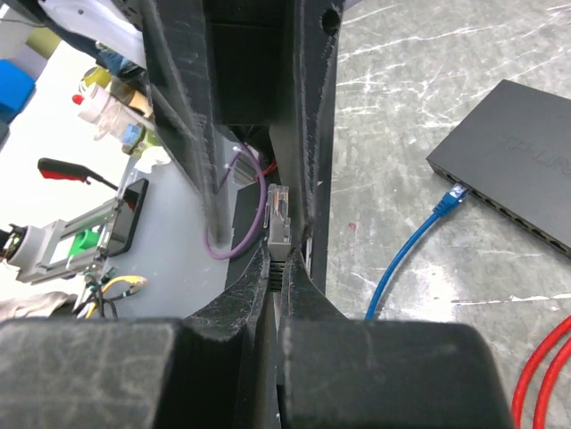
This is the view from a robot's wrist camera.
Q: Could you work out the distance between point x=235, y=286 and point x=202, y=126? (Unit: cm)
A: About 5.7 centimeters.
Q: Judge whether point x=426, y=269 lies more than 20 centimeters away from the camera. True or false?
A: True.
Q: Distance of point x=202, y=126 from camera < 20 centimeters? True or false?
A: True.
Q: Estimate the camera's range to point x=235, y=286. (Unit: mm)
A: About 100 millimeters.
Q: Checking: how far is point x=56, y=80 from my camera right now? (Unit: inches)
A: About 54.1 inches.
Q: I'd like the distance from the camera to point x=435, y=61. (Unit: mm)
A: About 416 millimeters.
